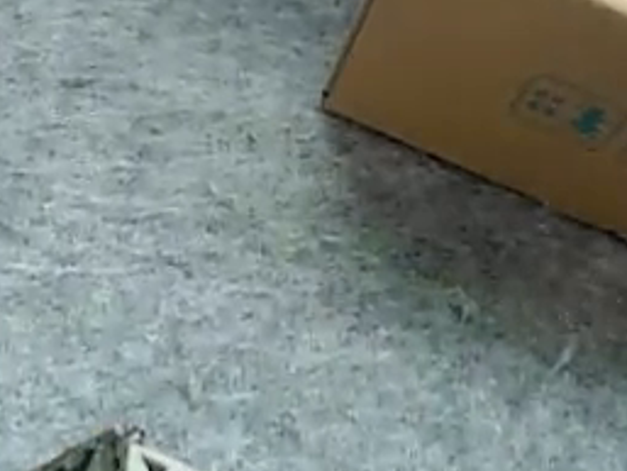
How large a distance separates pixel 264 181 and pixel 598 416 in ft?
0.26

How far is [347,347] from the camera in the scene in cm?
21.0

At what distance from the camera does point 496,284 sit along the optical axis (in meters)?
0.23

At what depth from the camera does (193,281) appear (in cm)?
20.9

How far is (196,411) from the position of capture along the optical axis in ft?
0.64

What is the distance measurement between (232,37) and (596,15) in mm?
80

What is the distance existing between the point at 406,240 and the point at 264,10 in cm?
6.4

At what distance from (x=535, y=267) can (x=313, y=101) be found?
0.06 m

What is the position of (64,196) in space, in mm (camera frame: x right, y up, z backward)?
(-49, 8, -212)

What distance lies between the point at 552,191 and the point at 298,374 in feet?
0.23

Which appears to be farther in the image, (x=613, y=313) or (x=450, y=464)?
(x=613, y=313)

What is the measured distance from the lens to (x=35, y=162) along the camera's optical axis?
21.5 cm

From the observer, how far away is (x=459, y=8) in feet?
0.68

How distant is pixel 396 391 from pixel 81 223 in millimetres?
68

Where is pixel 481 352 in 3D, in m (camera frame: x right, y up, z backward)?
(0.032, -0.023, -0.218)

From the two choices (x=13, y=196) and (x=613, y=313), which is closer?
(x=13, y=196)

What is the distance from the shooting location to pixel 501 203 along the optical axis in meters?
0.24

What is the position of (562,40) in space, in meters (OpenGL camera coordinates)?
(0.044, 0.035, -0.207)

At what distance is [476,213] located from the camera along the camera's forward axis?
0.24 meters

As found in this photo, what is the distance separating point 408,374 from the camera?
0.21 metres
